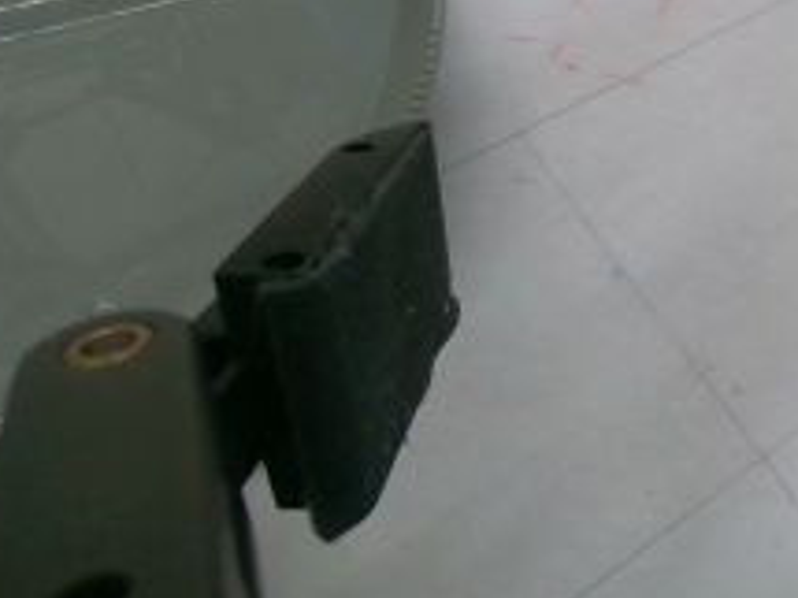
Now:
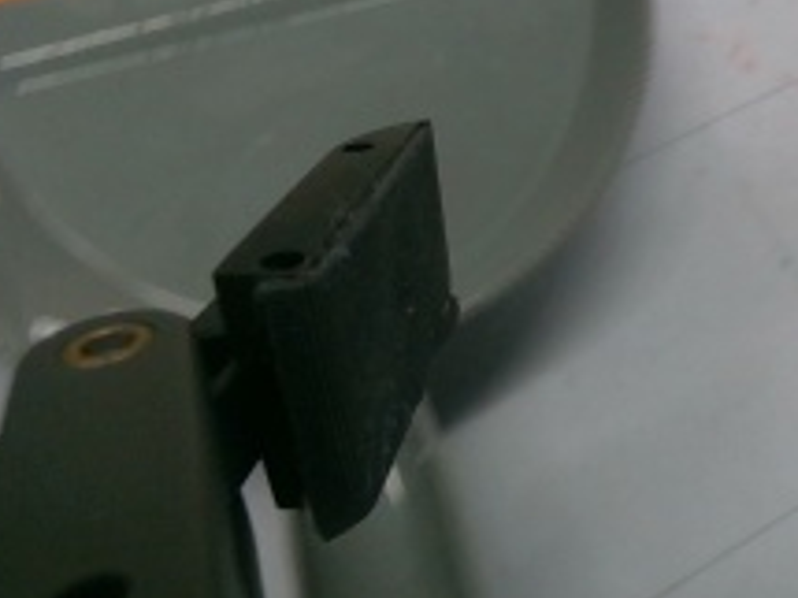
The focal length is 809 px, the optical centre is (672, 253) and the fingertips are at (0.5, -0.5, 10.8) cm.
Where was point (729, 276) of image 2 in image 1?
[554, 292]
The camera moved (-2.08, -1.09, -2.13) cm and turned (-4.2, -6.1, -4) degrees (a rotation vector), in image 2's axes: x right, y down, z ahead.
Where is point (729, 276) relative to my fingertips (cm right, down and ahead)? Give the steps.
Same point in image 1: (554, 292)
Lens distortion: small
With the camera's turn undone = (554, 292) rotated by (4.2, 6.1, 4) degrees = (641, 227)
Disparity in x = 641 - 729 = -88 px
Pixels from centre = 641 - 672 = -31 px
Depth = (focal length × move right - pixels from centre × move ahead) / disparity = (809 × (-2.08) - (-31) × (-2.13)) / (-88) = (-1682.72 - 66.03) / (-88) = -1748.75 / (-88) = 19.9 cm
Right of the camera = (x - centre x) × depth / focal length = (729 - 672) × 19.9 / 809 = 1.4 cm
Down from the camera = (y - centre y) × depth / focal length = (276 - 253) × 19.9 / 809 = 0.6 cm
From the fingertips = (right, down, depth) - fingertips = (1.4, 0.6, 19.9) - (0.5, -0.5, 10.8) = (0.9, 1.1, 9.1) cm
Would closing now pinch that exact spot? no
